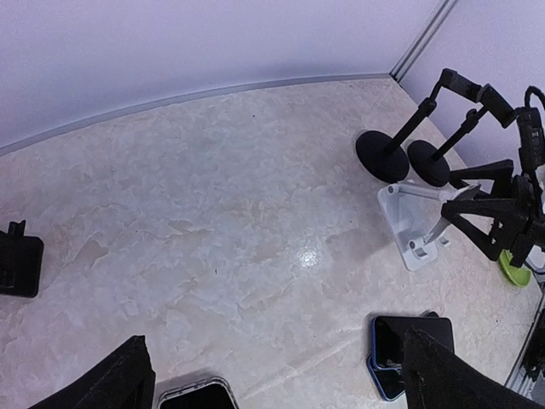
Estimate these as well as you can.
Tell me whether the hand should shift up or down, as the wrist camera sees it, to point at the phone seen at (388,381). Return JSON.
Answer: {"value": "down"}
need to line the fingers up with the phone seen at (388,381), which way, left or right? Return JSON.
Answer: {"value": "right"}
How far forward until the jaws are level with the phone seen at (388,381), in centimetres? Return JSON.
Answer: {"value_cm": 11.9}
